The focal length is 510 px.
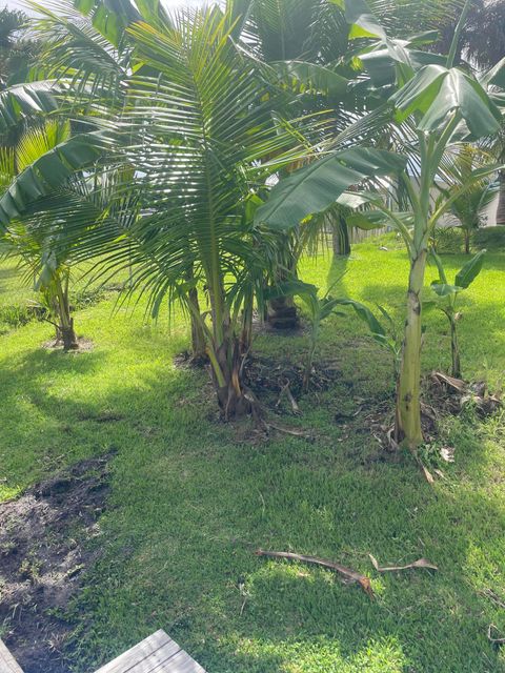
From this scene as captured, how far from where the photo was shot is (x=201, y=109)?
2.75 m

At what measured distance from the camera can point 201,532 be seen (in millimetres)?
2633

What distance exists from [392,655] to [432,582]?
447 millimetres

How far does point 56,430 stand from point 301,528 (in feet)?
6.98

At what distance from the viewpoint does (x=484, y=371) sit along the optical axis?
4.12 metres

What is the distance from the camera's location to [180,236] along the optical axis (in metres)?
3.07

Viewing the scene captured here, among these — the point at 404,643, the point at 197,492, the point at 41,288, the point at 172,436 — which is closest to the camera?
the point at 404,643

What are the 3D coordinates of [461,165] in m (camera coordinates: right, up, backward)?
(1.72, 1.41, -4.25)

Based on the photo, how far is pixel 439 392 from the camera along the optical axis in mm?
3789

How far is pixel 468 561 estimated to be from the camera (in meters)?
2.34

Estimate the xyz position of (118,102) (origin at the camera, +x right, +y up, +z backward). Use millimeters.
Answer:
(-857, 1495, -3287)

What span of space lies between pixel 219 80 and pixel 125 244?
3.67 ft

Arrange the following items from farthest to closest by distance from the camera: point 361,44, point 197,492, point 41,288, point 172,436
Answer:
1. point 41,288
2. point 361,44
3. point 172,436
4. point 197,492

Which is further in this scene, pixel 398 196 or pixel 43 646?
pixel 398 196

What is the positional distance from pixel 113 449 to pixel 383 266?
257 inches

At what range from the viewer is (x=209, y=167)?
2.87 m

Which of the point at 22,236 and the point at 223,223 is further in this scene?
the point at 22,236

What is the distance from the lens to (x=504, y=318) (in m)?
5.54

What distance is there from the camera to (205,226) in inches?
120

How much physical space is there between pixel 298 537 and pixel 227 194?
6.26 feet

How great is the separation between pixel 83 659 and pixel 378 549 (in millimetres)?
1353

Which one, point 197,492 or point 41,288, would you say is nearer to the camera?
point 197,492

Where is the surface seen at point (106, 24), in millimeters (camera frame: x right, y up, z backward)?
(-1033, 2212, -3648)
